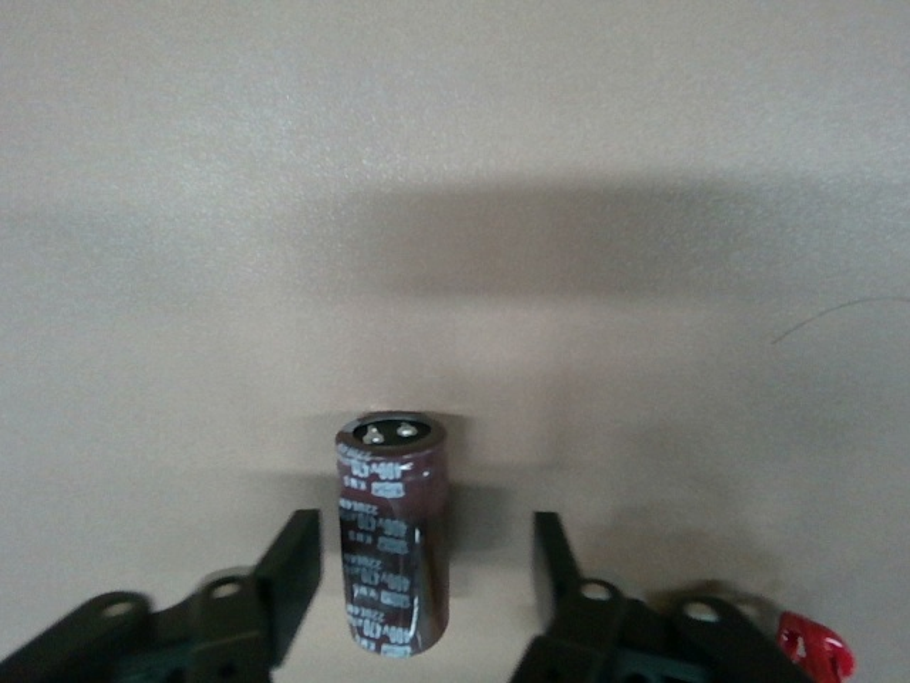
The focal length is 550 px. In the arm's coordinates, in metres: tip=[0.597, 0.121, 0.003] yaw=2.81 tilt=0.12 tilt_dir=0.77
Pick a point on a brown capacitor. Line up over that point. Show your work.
Brown capacitor: pixel (391, 535)
Where the gripper would land: (424, 556)
Offset right in the picture ~ -0.005 m
Offset up in the picture ~ 0.017 m
Picture right, in the arm's axes = (cos(yaw), sin(yaw)) = (cos(2.81), sin(2.81)) = (-0.946, 0.326)
Picture up, in the arm's axes = (-sin(yaw), cos(yaw)) = (-0.326, -0.946)
Move = offset right * picture right + offset up * picture up = -0.005 * (-0.946, 0.326) + 0.017 * (-0.326, -0.946) = (-0.001, -0.018) m
Target = tip + move = (0.597, 0.121) + (-0.001, -0.018) = (0.596, 0.103) m
Distance to move = sqrt((-0.001)**2 + (-0.018)**2) = 0.018 m
Lined up before the move (within 0.02 m)? 0.018 < 0.02, so yes
